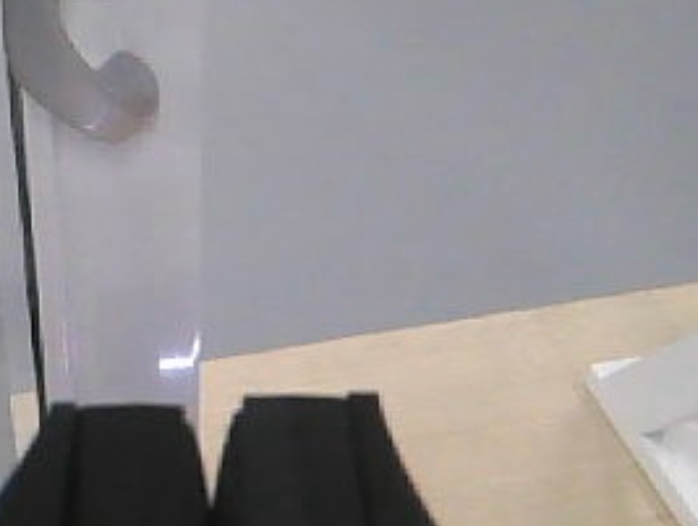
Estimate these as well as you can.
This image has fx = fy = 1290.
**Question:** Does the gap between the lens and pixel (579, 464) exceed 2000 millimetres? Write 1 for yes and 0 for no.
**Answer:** 0

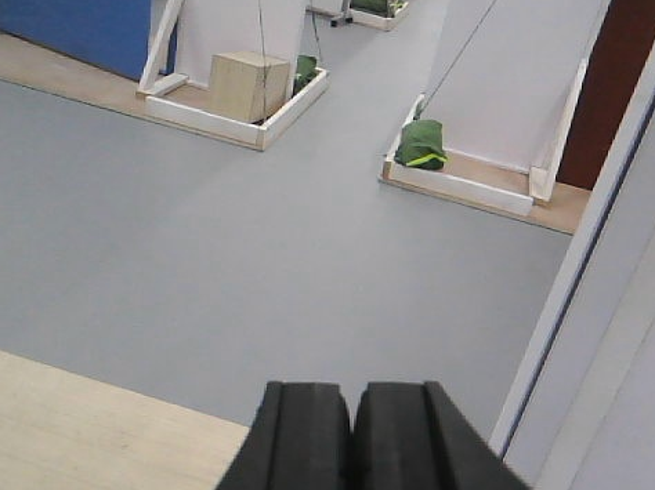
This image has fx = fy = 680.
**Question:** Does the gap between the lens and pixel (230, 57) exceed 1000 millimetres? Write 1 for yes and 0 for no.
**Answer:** 1

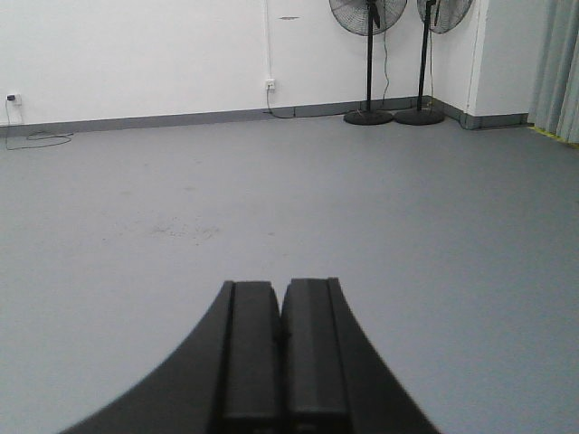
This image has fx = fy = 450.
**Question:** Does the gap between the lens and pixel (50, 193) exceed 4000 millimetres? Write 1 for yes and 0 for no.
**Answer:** 0

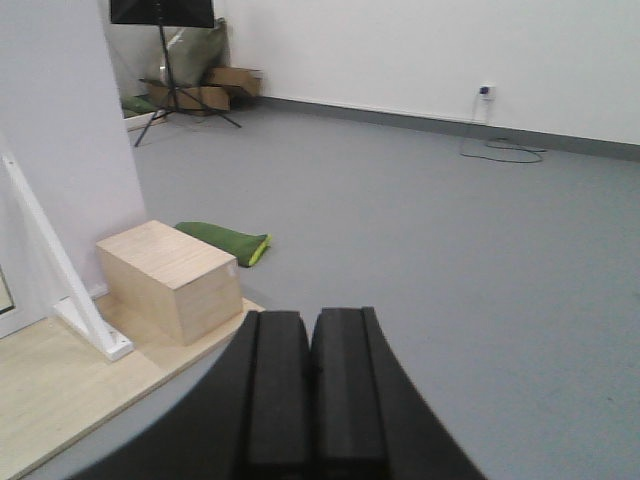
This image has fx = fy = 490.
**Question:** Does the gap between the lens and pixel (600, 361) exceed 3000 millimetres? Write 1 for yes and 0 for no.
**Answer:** 0

